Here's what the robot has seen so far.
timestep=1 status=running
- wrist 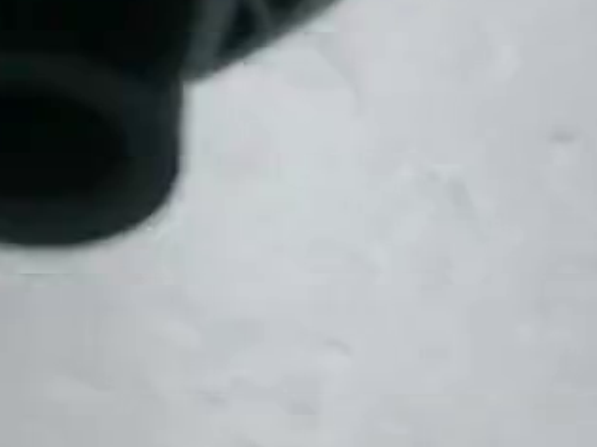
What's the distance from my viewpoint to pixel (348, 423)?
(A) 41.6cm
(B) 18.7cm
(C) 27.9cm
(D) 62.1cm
C
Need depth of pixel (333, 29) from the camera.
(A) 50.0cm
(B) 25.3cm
B
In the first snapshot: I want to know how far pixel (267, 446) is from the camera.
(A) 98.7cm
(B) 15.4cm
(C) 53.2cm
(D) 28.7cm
D
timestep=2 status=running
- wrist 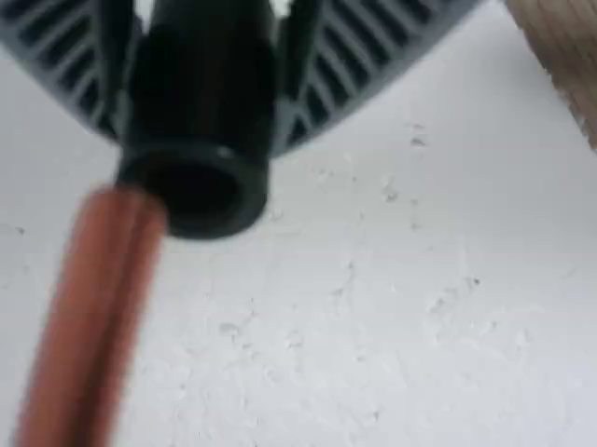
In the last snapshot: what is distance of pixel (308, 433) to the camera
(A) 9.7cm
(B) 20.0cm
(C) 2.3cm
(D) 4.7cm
B
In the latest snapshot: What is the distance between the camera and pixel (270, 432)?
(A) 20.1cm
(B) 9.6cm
A
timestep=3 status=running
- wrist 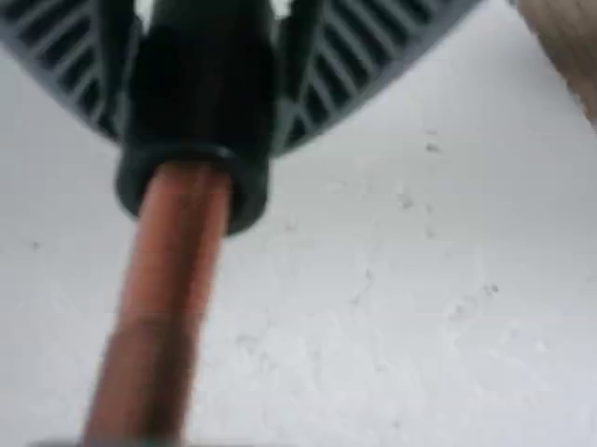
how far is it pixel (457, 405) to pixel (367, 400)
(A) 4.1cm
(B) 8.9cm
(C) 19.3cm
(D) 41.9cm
A
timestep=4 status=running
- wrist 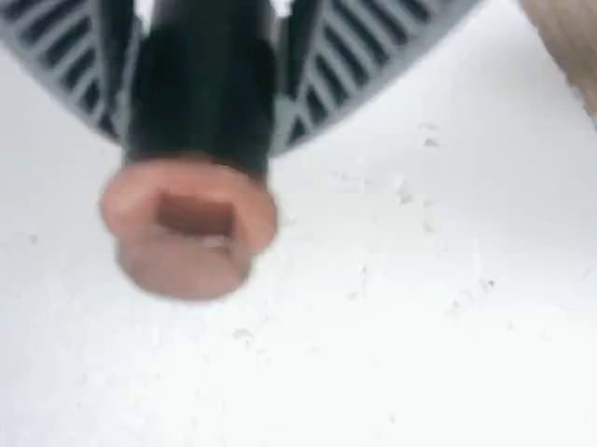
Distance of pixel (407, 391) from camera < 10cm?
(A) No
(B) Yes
A
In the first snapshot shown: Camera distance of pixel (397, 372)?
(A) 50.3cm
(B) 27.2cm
B
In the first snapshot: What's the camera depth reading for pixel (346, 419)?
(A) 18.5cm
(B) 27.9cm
B
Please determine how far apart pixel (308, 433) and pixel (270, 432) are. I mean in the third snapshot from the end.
1.8cm
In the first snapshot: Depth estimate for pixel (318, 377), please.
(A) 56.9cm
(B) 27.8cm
B
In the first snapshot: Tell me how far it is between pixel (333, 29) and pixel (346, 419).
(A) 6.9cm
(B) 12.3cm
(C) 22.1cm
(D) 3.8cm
B
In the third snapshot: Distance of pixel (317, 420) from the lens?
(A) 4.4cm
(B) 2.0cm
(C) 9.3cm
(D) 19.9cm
D
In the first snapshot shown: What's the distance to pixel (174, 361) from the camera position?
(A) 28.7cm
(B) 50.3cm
A
